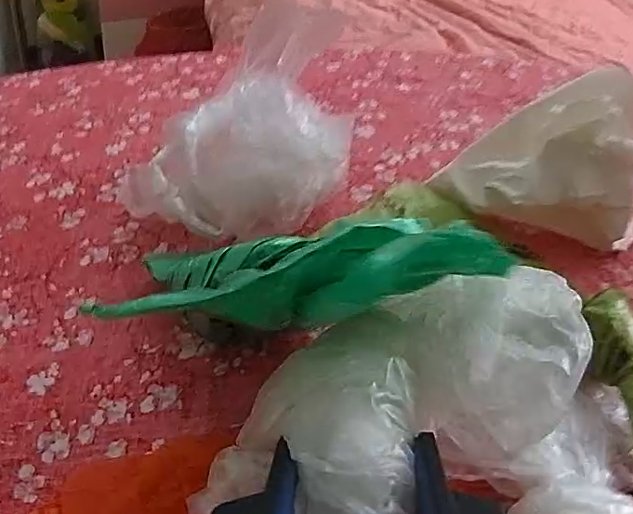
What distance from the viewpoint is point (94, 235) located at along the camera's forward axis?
0.241 metres

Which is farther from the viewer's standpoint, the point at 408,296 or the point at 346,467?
the point at 408,296

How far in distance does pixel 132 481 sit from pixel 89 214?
0.140m

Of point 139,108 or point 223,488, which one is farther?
point 139,108

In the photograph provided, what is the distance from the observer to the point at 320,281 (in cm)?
13.7

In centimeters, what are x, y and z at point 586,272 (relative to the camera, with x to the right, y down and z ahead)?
(12.1, 0.5, 23.8)

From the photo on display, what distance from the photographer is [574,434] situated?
151 millimetres

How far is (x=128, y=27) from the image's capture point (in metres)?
1.845

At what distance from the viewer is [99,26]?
198.4cm

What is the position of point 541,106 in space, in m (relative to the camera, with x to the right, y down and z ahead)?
(0.100, -0.070, 0.240)

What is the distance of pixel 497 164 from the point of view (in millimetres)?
241

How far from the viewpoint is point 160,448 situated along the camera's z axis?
167 millimetres

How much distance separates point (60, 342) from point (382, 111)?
0.226 meters

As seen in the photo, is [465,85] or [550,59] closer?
[465,85]

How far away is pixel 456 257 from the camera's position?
12.3cm

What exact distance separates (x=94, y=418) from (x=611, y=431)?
0.166m

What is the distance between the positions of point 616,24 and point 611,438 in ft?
5.751

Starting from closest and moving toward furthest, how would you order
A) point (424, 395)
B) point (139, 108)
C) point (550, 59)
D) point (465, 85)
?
point (424, 395) → point (139, 108) → point (465, 85) → point (550, 59)

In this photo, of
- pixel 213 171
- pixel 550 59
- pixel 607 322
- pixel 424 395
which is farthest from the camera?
pixel 550 59

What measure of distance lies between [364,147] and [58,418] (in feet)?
0.668

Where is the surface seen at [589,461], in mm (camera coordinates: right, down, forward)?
(79, 58, 145)

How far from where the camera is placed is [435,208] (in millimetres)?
243
